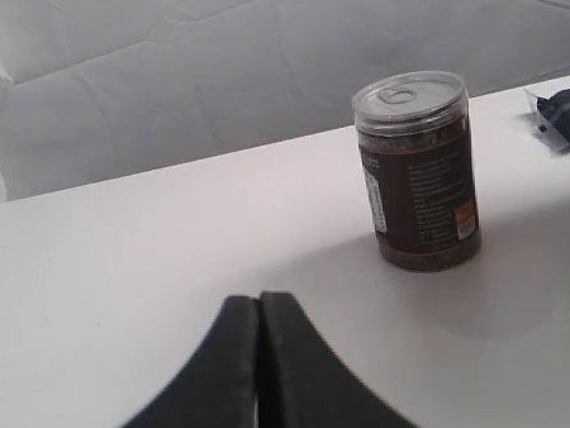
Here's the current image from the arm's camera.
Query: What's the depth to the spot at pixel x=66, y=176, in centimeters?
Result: 90.9
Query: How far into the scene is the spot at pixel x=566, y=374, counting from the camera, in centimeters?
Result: 33.7
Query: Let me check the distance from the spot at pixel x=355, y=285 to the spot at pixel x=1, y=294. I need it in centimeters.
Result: 31.1
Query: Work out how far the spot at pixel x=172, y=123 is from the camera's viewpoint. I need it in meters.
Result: 0.872
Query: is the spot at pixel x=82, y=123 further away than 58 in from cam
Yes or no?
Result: no
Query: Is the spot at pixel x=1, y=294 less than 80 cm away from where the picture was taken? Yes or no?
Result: yes
